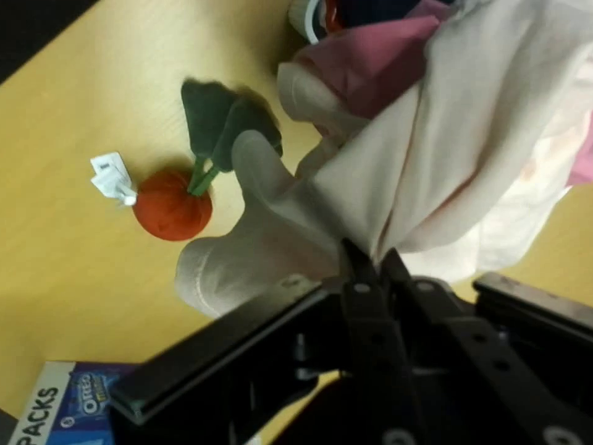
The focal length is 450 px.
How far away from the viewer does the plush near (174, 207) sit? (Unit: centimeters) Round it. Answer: That's 50 cm.
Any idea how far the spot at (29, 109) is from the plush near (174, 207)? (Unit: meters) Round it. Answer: My estimate is 0.18 m.
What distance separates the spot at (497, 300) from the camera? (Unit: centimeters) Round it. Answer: The spot at (497, 300) sits about 12 cm away.
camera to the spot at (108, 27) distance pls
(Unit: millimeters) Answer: Somewhere near 449 mm.
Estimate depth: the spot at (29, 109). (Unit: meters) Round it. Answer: Close to 0.47 m.
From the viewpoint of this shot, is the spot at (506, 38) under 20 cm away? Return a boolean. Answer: True
